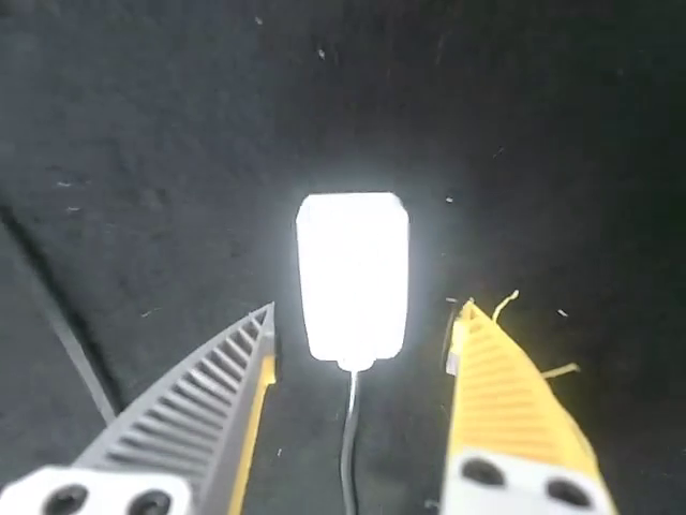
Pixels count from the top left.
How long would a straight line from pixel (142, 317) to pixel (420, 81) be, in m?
Around 0.119m
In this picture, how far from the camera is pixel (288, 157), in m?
Around 0.148m
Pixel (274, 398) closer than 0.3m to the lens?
Yes
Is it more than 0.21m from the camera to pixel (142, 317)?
No
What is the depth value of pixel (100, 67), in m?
Around 0.138m
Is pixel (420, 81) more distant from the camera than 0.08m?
Yes
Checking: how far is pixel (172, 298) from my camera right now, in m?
Around 0.166m
